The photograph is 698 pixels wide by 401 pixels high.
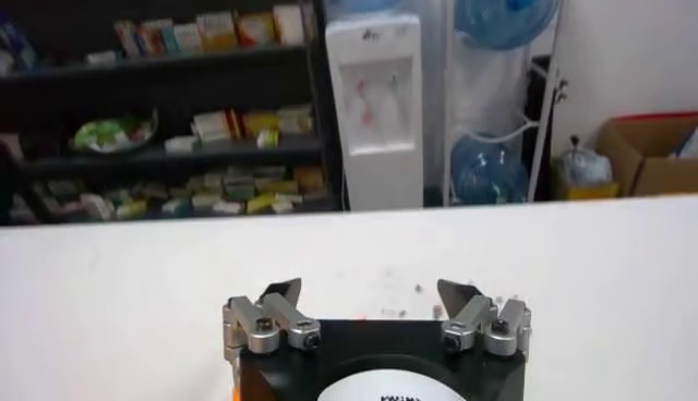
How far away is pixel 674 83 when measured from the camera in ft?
4.843

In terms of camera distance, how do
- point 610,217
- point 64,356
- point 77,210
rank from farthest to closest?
1. point 77,210
2. point 610,217
3. point 64,356

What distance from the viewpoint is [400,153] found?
52.31 inches

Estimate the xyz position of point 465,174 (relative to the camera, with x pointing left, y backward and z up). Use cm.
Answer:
(-44.4, -141.4, 10.8)

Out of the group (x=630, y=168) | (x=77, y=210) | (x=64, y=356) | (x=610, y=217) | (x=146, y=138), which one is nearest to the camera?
(x=64, y=356)

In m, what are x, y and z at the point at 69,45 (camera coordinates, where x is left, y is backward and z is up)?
(1.235, -1.542, 0.683)

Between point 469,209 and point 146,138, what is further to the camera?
point 146,138

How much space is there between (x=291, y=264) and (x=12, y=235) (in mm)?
403

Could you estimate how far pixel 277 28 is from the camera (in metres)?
1.345

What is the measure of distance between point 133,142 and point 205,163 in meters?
0.329

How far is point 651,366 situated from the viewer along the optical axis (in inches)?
9.51

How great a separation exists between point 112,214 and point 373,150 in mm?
1382

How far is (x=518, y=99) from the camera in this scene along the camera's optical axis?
1541 millimetres

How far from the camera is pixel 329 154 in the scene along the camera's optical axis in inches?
60.66

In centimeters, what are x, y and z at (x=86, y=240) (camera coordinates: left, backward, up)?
(33.3, -44.3, -4.8)

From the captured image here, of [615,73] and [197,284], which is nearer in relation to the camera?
[197,284]

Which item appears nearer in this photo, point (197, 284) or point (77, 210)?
point (197, 284)

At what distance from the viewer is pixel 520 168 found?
4.523ft

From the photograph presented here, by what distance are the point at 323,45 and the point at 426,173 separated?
752 millimetres

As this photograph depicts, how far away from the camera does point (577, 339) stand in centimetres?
26.3

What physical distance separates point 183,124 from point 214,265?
1529 millimetres

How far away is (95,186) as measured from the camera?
70.44 inches

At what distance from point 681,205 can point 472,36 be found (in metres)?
0.899
